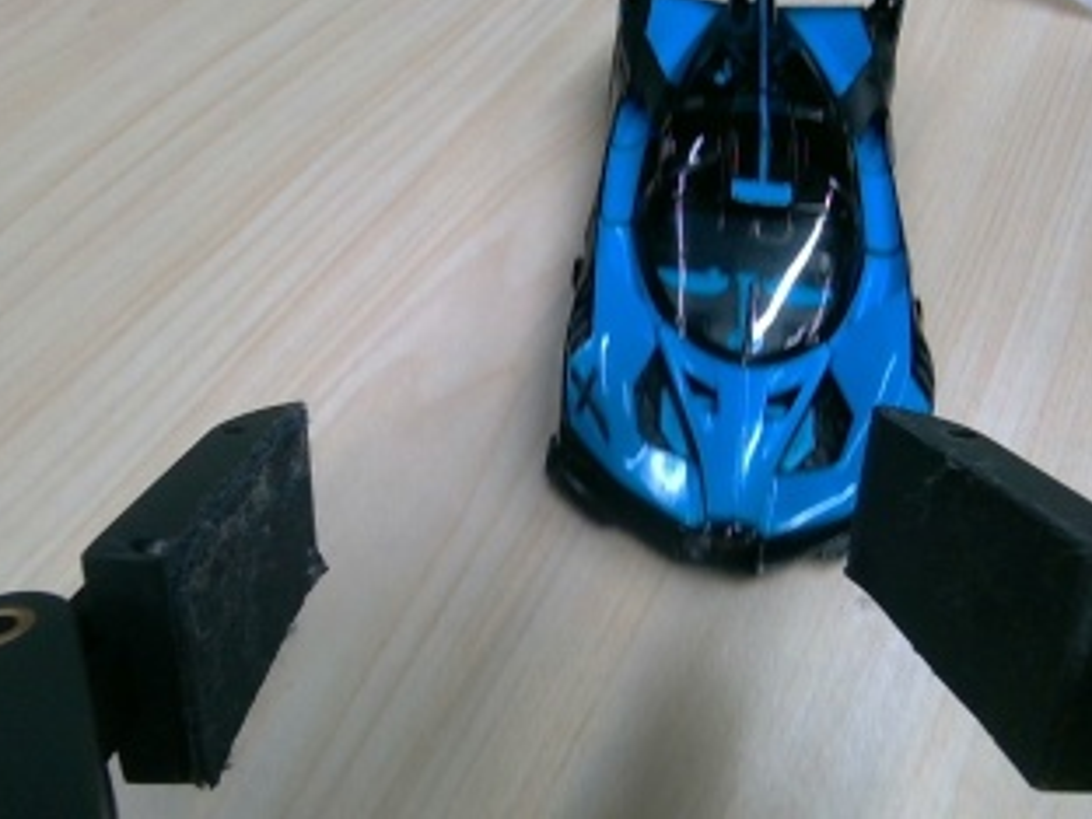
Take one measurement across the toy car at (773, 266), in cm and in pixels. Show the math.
Physical size: about 6.3 cm
Endpoints: (586, 239), (908, 286)
Size in pixels = sqrt((908 - 586)^2 + (286 - 239)^2) = 325 px
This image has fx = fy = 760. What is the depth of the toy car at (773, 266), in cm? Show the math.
Depth = focal length * physical size / size in pixels = 760 * 6.3 / 325 = 14.7 cm
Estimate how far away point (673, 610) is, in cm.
13.8
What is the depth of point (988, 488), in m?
0.074
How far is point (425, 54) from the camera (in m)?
0.222
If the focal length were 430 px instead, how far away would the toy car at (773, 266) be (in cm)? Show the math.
Depth = focal length * physical size / size in pixels = 430 * 6.3 / 325 = 8.3 cm
